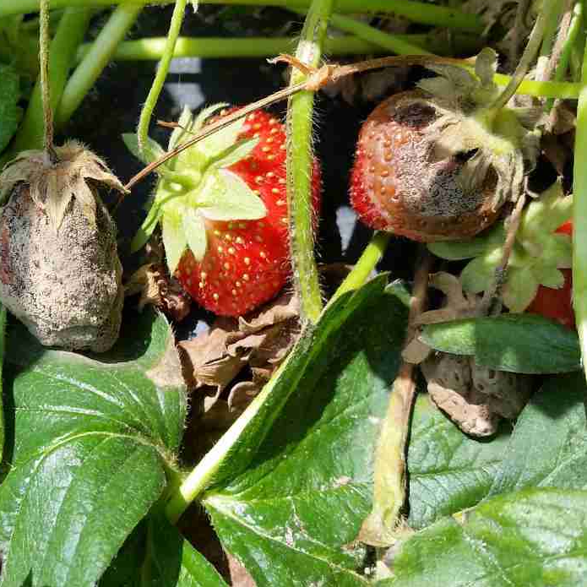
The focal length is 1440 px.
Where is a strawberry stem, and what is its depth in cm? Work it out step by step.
Location: (394, 436)
Endpoints: (377, 546), (423, 245)
Apparent size = √((423 - 377)² + (546 - 245)²) = 304 px
True size ≈ 5.4 cm
Distance = focal length · true size / apparent size = 1440 · 5.4 / 304 = 25.6 cm
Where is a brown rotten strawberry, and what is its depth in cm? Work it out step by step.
Location: (58, 249)
Endpoints: (43, 151), (72, 347)
Apparent size = √((72 - 43)² + (347 - 151)²) = 198 px
True size ≈ 3.6 cm
Distance = focal length · true size / apparent size = 1440 · 3.6 / 198 = 26.2 cm
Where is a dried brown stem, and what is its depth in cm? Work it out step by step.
Location: (279, 95)
Endpoints: (126, 185), (455, 57)
Apparent size = √((455 - 126)² + (185 - 57)²) = 353 px
True size ≈ 6.0 cm
Distance = focal length · true size / apparent size = 1440 · 6.0 / 353 = 24.5 cm
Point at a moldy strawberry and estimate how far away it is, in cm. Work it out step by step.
Location: (442, 157)
Endpoints: (361, 220), (525, 109)
Apparent size = √((525 - 361)² + (220 - 109)²) = 198 px
True size ≈ 3.5 cm
Distance = focal length · true size / apparent size = 1440 · 3.5 / 198 = 25.5 cm
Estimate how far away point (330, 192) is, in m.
0.293
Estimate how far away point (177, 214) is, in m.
0.266
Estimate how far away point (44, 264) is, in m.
0.259
